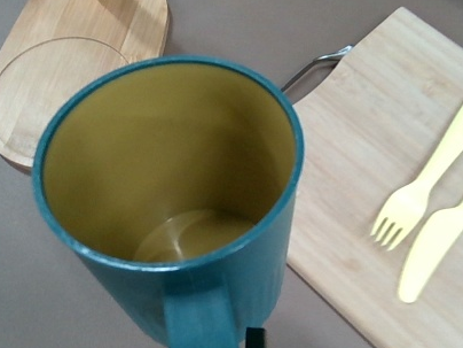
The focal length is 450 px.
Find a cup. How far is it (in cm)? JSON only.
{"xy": [169, 164], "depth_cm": 18.9}
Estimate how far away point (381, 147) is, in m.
0.34
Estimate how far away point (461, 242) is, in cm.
31.1
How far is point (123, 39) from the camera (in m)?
0.38
